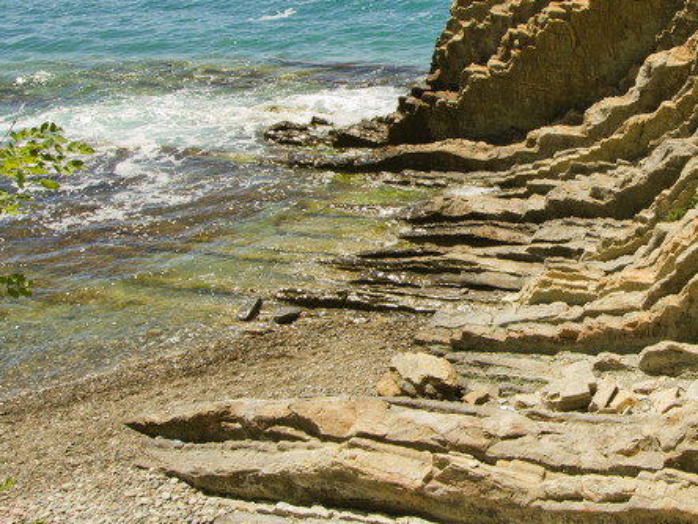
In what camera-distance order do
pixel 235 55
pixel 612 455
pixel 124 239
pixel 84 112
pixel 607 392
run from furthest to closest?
pixel 235 55 → pixel 84 112 → pixel 124 239 → pixel 607 392 → pixel 612 455

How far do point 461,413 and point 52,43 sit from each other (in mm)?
47341

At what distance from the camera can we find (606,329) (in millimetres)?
17614

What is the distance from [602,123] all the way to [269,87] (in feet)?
74.6

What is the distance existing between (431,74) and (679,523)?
24.2 meters

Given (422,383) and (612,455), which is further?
(422,383)

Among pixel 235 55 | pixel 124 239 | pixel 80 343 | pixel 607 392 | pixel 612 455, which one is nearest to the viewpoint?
pixel 612 455

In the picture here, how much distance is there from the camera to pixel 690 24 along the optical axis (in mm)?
24155

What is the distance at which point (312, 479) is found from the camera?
50.5ft

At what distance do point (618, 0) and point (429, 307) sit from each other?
10.8m

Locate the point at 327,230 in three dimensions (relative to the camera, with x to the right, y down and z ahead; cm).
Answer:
(-57, -101, 2924)

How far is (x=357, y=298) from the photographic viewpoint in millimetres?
24835

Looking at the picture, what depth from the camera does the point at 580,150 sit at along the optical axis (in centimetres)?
2584

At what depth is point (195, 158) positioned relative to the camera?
119ft

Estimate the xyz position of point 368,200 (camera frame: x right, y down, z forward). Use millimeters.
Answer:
(715, -2048, 30891)

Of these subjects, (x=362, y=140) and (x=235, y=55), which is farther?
(x=235, y=55)

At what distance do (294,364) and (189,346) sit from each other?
10.3 feet

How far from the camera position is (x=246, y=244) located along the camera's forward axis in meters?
28.9

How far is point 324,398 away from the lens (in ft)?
56.3

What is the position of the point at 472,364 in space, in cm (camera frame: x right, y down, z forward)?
(260, 210, 1941)

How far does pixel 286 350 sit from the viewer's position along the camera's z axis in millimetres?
23134

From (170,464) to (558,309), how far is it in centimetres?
807

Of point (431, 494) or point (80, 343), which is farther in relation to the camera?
point (80, 343)
